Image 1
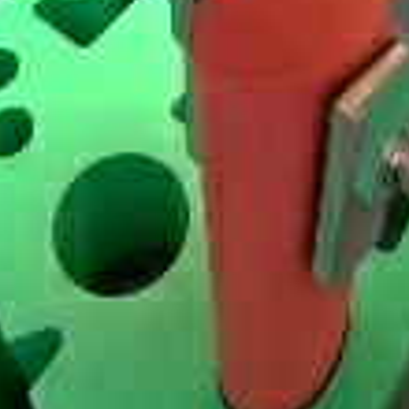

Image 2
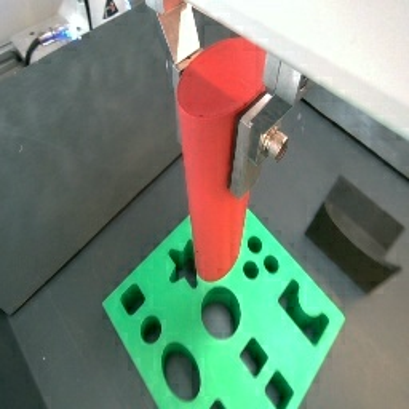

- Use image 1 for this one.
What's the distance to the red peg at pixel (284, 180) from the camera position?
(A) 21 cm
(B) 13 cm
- B
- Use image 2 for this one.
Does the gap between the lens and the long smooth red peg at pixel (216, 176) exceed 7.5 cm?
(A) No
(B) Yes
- B
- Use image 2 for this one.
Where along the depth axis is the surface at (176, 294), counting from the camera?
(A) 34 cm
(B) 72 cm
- A
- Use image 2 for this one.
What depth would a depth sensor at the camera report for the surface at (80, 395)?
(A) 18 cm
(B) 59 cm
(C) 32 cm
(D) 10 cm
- C
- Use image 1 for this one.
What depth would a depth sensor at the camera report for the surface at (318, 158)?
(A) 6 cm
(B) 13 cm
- B
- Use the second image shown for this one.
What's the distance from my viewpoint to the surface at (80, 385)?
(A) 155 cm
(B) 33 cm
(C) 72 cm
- B
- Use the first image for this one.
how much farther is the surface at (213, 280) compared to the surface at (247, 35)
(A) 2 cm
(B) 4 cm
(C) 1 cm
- B
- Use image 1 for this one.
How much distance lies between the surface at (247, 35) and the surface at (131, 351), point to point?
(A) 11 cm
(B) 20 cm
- A
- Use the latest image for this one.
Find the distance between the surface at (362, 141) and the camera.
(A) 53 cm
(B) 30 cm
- A
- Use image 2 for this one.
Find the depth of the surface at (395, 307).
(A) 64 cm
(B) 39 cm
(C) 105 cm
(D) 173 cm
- B
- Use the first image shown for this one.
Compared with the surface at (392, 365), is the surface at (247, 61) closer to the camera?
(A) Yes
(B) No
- A
